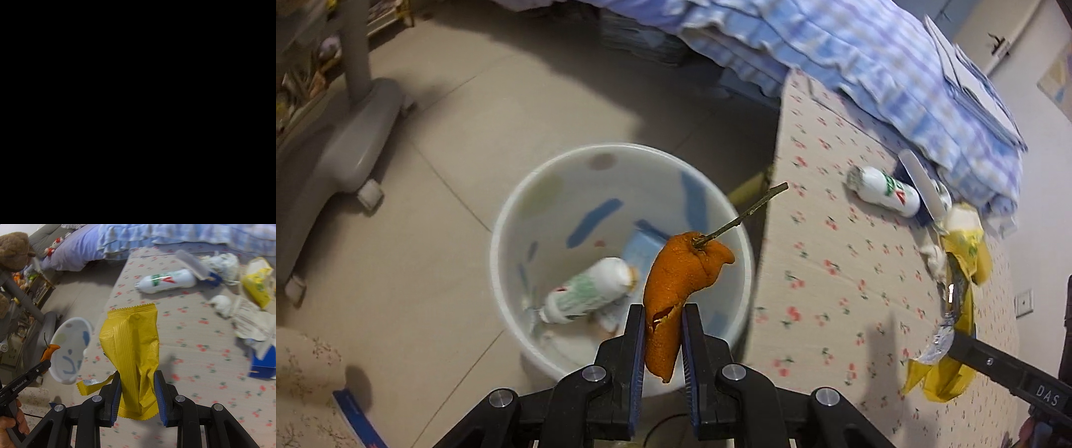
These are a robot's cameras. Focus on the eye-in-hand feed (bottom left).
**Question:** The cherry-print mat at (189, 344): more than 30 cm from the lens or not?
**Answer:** no

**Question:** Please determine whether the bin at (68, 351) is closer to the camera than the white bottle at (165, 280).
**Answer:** no

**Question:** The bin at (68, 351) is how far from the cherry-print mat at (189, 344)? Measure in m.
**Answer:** about 0.390 m

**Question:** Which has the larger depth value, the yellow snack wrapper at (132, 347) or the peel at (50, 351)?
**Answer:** the peel

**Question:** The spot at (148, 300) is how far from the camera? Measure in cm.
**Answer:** about 25.4 cm

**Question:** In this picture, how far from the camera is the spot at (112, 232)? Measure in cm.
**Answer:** about 31.3 cm

